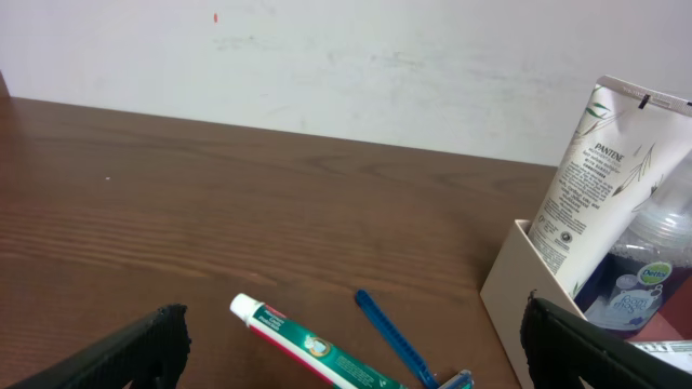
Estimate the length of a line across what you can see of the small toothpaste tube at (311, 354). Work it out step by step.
Actual span ≈ 2.1 cm
Opposite edges: (306, 364), (321, 338)
Apparent span = √((321 − 306)² + (364 − 338)²) = 30 px
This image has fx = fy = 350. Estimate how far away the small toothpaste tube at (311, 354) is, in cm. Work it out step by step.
Depth = focal length × actual span ÷ apparent span = 350 × 2.1 ÷ 30 = 24.5 cm
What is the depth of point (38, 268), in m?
0.301
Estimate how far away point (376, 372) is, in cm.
25.3
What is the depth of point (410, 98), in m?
0.578
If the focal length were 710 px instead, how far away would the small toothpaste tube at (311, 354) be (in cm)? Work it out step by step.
Depth = focal length × actual span ÷ apparent span = 710 × 2.1 ÷ 30 = 49.7 cm
